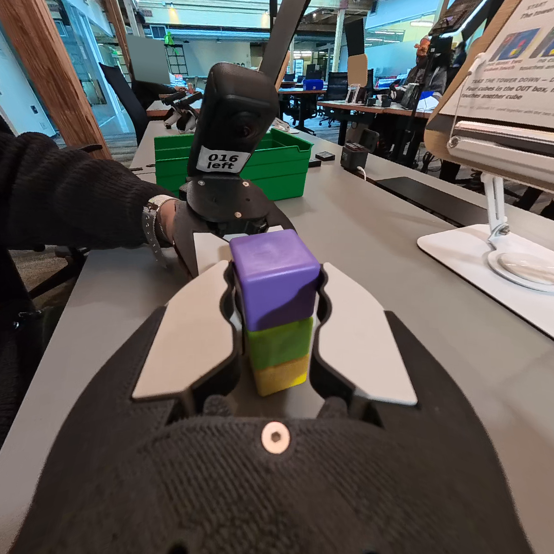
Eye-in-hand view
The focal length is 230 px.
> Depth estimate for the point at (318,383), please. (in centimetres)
7.6 centimeters
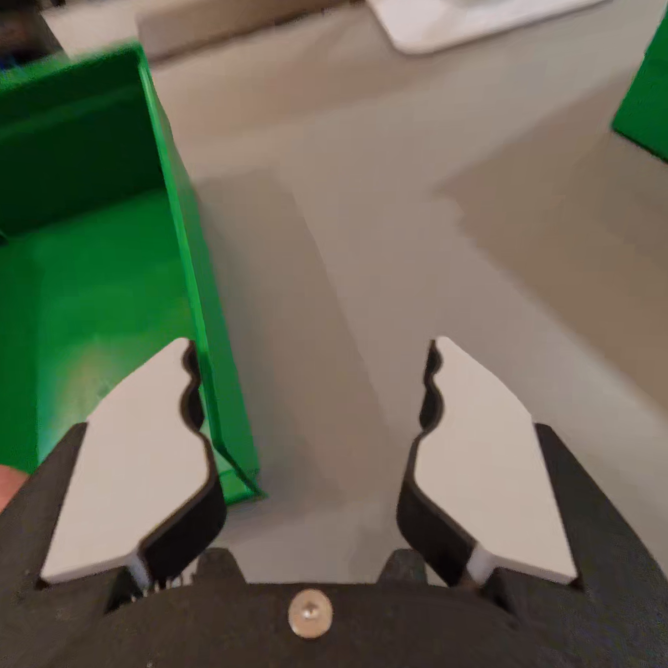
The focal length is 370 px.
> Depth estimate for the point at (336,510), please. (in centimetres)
20.6 centimeters
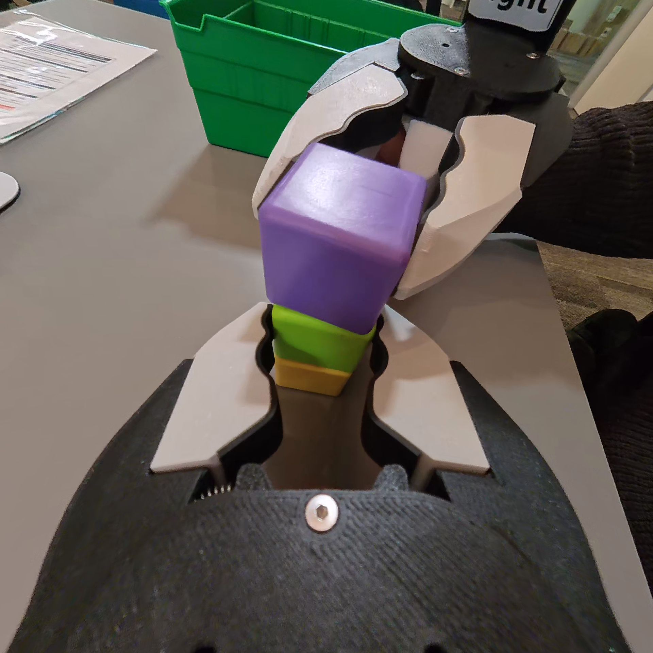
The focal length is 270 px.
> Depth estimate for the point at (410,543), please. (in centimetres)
4.6 centimeters
